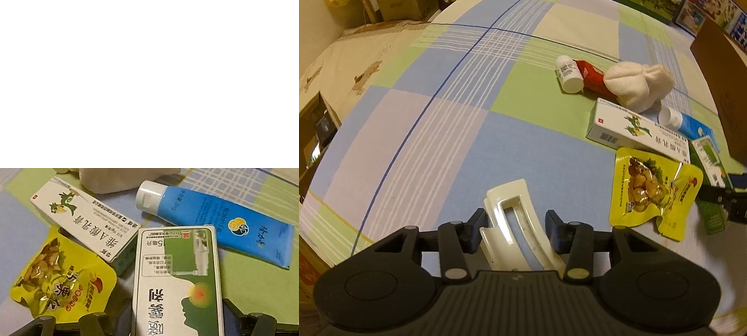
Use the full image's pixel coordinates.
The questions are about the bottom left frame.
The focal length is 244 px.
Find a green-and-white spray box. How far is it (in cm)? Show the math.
Pixel: (178, 297)
Endpoints: (132, 299), (221, 297)
Apparent size = √((221 − 132)² + (299 − 297)²) = 89 px
Actual size ≈ 4.9 cm
Depth = focal length × actual size ÷ apparent size = 244 × 4.9 ÷ 89 = 13.4 cm
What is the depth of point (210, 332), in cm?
12.0
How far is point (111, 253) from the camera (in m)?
0.171
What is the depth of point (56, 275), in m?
0.172
